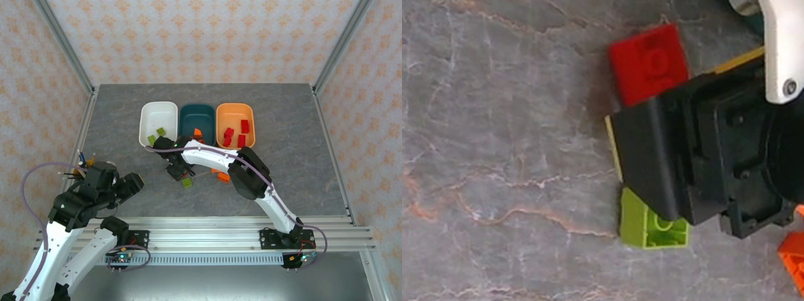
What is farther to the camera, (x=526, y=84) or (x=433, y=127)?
(x=526, y=84)

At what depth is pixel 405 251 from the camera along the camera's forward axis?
0.862ft

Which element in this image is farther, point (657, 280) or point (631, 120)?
point (657, 280)

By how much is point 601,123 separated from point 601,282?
0.087 m

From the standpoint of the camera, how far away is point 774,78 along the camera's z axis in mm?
239

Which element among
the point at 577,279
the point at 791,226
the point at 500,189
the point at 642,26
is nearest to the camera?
the point at 500,189

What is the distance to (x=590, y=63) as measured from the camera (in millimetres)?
327

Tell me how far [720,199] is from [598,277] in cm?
10.8

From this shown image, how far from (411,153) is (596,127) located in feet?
0.347

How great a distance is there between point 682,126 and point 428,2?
12.6 centimetres

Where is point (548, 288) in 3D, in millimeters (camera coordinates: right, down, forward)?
(-29, 72, 311)

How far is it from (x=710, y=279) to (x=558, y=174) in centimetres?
13.2

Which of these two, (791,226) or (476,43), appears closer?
(476,43)

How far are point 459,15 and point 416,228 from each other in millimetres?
101

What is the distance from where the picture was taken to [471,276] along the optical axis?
283mm

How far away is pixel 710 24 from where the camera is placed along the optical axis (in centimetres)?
38.2

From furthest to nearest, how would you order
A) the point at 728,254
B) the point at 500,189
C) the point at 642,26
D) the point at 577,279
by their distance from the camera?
the point at 728,254 → the point at 642,26 → the point at 577,279 → the point at 500,189

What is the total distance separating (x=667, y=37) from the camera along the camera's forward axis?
0.327 m

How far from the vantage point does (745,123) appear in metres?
0.243

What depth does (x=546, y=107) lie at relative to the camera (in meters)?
0.310

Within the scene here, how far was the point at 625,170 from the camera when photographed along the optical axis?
29.6 cm

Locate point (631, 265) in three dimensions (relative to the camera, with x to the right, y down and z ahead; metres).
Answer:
(0.016, 0.065, 0.346)

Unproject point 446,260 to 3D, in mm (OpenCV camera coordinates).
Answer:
(-74, 52, 275)
